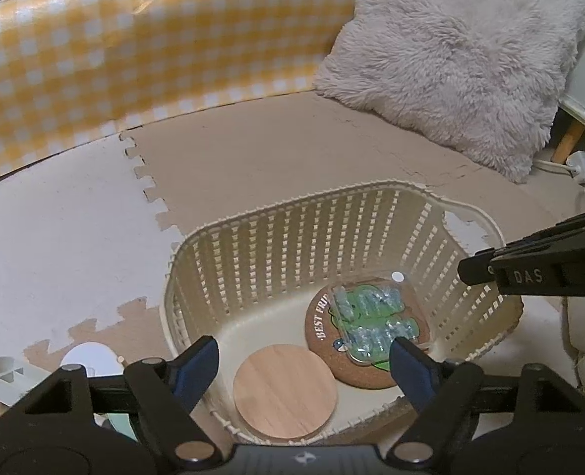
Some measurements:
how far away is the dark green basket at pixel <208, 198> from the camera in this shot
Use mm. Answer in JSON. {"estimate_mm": null}
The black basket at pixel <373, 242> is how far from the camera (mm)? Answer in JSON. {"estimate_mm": null}
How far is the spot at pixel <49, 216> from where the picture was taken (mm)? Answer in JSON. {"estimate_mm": 340}
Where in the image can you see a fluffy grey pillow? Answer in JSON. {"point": [454, 45]}
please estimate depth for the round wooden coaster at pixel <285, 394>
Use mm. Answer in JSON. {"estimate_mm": 218}
